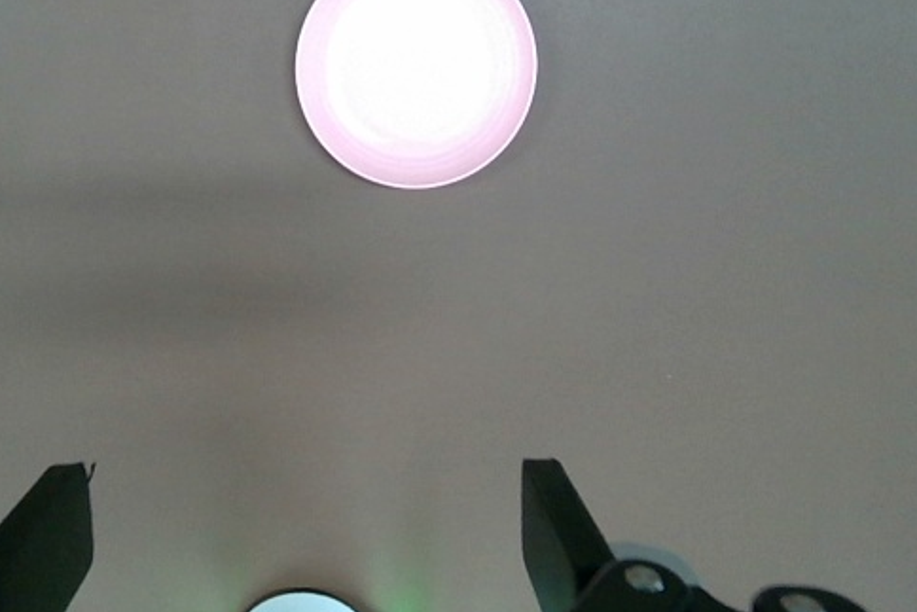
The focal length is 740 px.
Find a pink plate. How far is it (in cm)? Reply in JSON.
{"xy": [415, 54], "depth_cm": 61.3}
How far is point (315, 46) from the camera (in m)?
0.60
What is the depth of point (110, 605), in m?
0.73
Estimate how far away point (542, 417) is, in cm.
68.5
